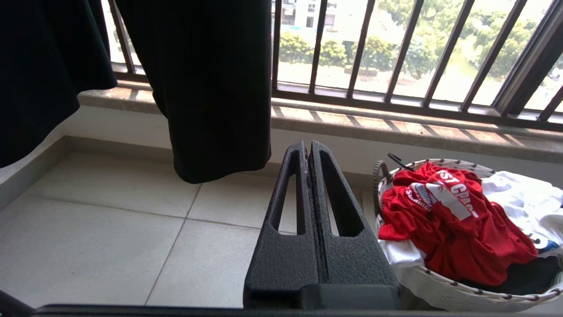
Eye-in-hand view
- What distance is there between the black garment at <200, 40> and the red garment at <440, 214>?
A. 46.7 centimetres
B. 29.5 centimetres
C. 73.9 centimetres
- A
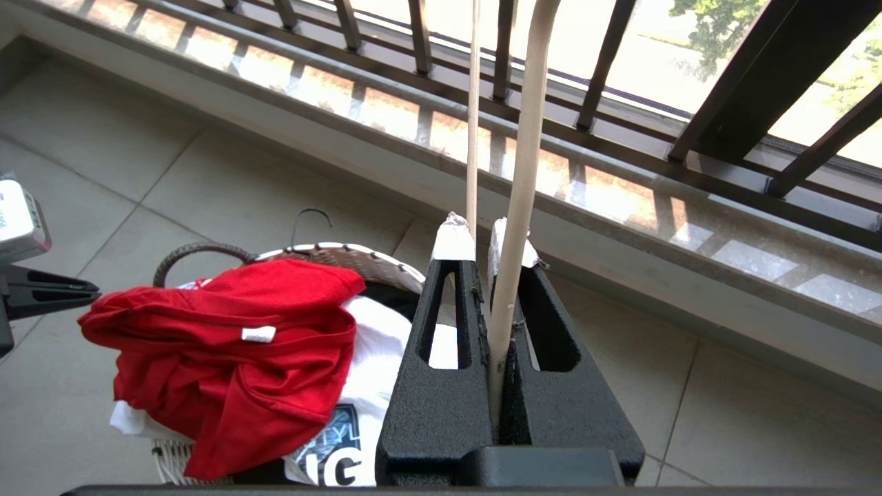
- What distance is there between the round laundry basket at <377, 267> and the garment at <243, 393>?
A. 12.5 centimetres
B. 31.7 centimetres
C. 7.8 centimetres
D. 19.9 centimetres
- D
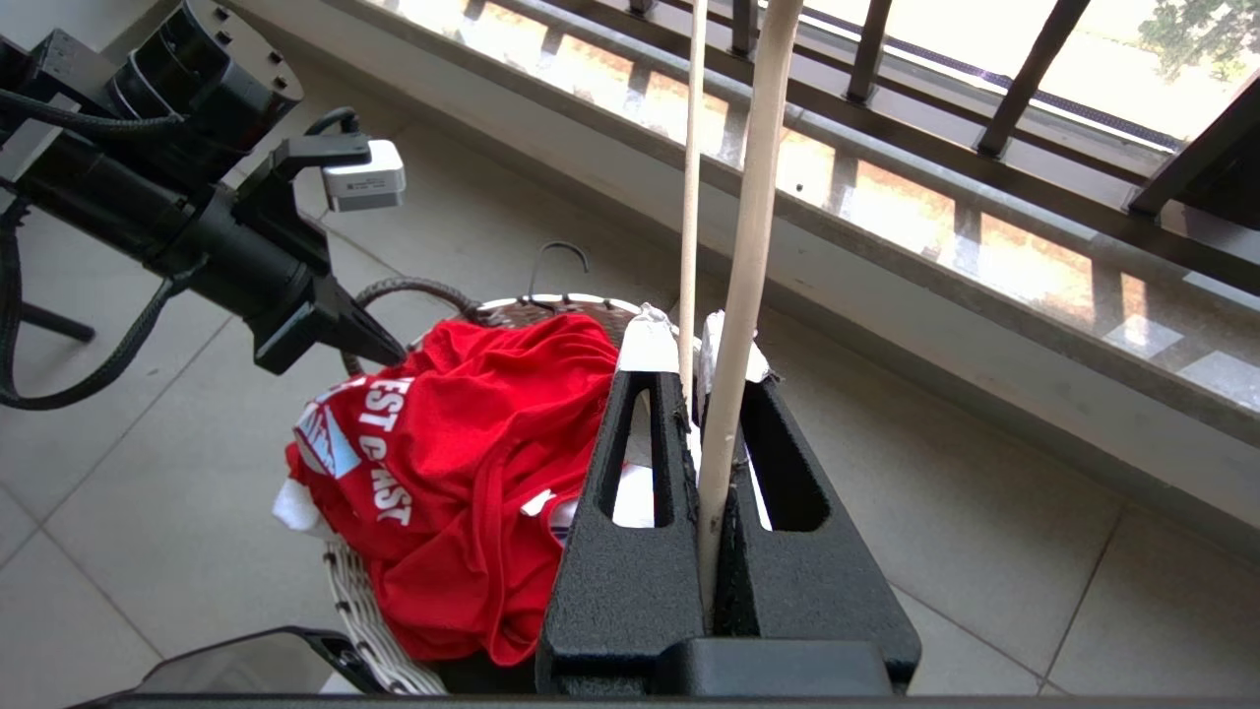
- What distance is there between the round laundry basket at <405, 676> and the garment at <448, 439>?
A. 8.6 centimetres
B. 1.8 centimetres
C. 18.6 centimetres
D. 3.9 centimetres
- C
